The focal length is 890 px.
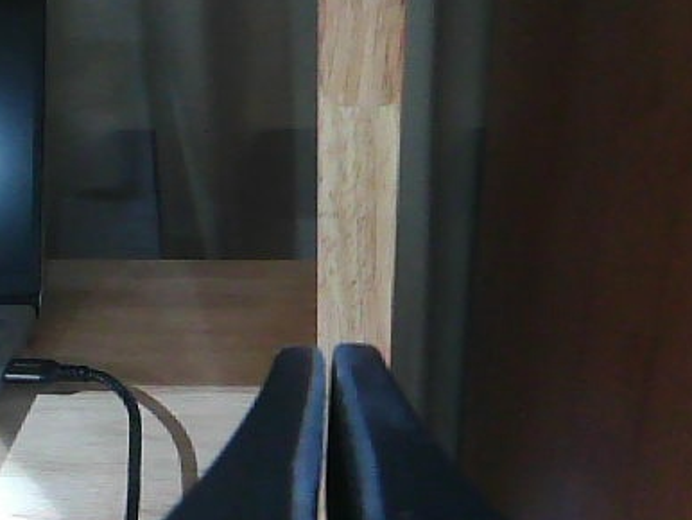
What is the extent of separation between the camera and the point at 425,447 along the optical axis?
3.46 inches

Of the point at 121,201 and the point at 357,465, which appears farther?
the point at 121,201

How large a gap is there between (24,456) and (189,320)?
11.9 centimetres

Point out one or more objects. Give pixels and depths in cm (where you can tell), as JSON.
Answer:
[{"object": "brown side panel", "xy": [653, 146], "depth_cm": 42.1}, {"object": "black cable", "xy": [133, 461]}]

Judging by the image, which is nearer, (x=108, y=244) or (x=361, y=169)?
(x=361, y=169)

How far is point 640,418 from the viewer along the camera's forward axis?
0.451 m

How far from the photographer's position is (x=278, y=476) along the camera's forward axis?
3.19 inches

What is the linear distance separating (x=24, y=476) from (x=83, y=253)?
11.18 inches

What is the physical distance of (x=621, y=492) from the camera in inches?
18.93

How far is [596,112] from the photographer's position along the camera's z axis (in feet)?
1.567

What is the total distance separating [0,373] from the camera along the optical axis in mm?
414

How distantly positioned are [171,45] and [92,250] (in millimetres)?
160

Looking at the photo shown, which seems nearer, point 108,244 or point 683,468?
point 683,468

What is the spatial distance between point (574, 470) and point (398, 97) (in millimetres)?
390

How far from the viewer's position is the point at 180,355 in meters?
0.436

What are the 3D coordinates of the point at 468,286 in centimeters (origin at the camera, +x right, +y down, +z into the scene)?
(10.0, 2.1, 73.4)

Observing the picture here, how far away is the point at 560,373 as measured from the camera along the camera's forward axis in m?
0.558

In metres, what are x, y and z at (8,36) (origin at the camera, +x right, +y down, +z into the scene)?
(-0.182, -0.121, 0.473)
